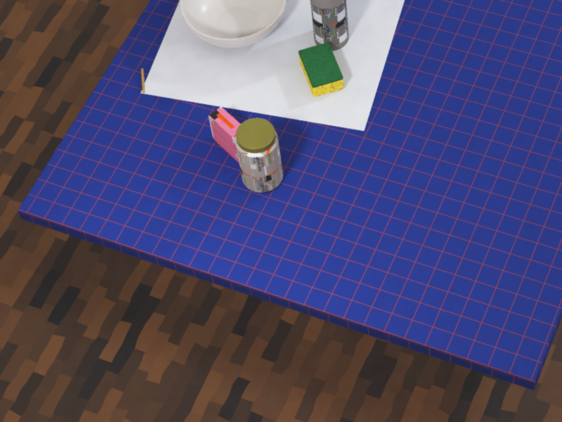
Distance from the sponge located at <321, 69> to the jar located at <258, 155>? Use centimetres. around 27 centimetres
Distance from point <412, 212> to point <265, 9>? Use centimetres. around 53 centimetres
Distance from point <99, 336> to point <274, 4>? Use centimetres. around 103 centimetres
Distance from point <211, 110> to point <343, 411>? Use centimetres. around 90 centimetres
